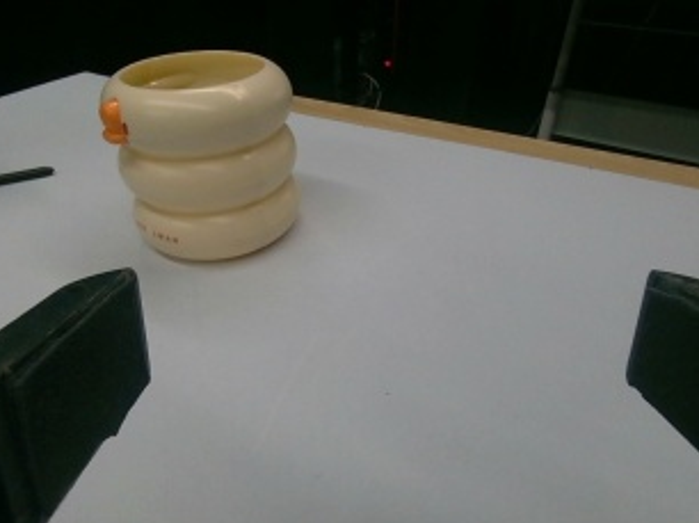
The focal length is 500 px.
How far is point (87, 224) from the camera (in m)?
0.329
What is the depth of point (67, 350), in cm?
6.5
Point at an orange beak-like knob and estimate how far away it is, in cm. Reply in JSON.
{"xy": [110, 113], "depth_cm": 24.0}
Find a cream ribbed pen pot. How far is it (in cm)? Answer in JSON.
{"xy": [195, 106], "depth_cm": 23.3}
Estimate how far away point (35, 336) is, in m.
0.063
